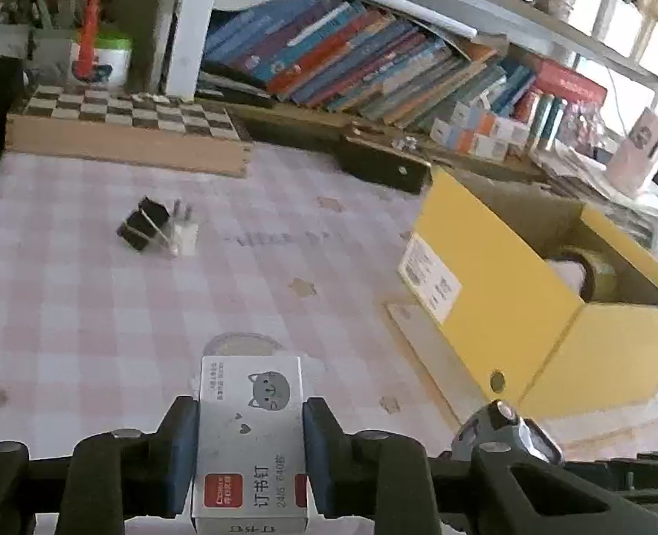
point (x=136, y=363) or point (x=454, y=362) nearer camera = point (x=136, y=363)
point (x=584, y=28)–point (x=494, y=395) distance (cm) = 76.1
depth reading for point (x=557, y=399) (cm) = 41.9
point (x=584, y=28) distance to camera (cm) = 86.3
camera range to point (x=494, y=395) (cm) = 42.6
depth to point (x=467, y=407) (cm) = 41.6
